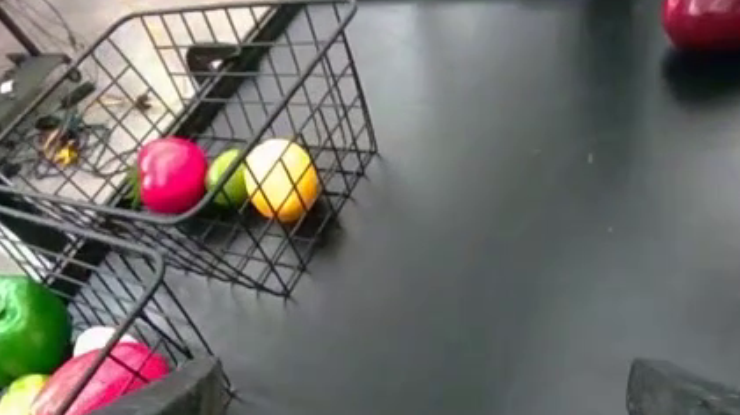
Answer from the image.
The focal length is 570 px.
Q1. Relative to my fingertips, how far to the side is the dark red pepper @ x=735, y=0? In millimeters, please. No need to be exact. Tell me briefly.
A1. Something like 226 mm to the right.

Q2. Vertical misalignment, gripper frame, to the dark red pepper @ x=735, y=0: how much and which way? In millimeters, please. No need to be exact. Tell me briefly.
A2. Nudge it 103 mm up.

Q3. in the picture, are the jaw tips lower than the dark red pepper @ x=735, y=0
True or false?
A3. True.

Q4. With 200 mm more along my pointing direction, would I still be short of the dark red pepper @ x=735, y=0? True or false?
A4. True

